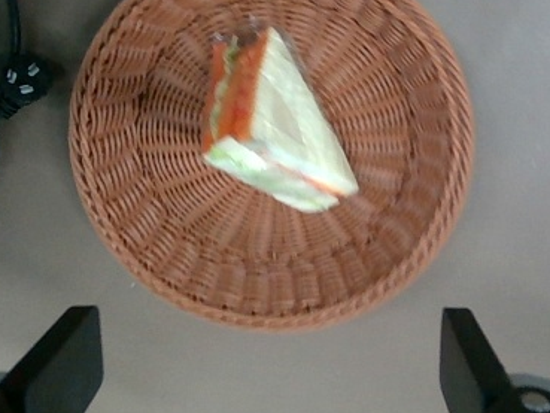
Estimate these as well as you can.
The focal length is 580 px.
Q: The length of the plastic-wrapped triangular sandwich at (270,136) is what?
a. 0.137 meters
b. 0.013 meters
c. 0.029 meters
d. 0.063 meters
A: a
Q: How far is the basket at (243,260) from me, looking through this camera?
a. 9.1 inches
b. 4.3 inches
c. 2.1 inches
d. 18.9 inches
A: d
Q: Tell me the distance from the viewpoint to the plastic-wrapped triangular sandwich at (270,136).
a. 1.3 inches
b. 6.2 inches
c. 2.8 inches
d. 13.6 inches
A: d
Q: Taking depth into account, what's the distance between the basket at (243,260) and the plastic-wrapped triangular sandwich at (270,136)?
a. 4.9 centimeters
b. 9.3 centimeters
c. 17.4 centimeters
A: c
